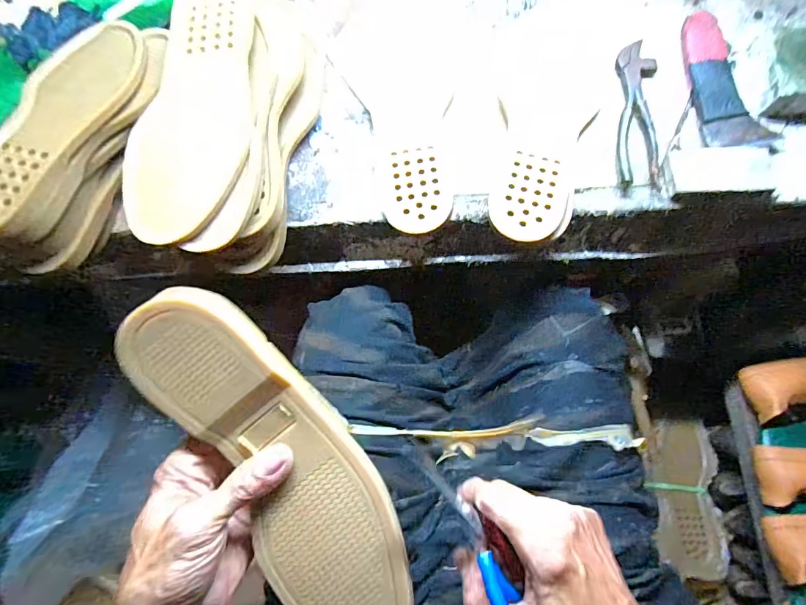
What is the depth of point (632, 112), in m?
0.468
